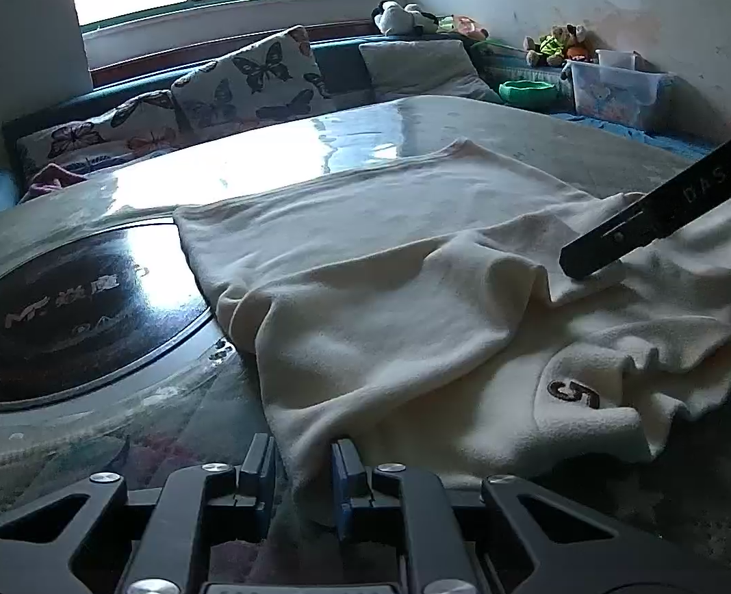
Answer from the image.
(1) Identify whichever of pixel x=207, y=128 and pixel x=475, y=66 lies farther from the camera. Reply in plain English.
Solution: Pixel x=475, y=66 is further.
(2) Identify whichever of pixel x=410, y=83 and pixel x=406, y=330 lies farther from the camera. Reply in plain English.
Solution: Pixel x=410, y=83 is further.
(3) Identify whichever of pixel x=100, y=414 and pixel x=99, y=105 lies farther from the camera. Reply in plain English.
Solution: Pixel x=99, y=105 is further.
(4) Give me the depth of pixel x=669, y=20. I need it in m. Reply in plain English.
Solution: Close to 1.63 meters.
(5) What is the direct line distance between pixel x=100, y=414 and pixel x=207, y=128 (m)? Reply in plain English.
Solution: It's about 1.76 meters.
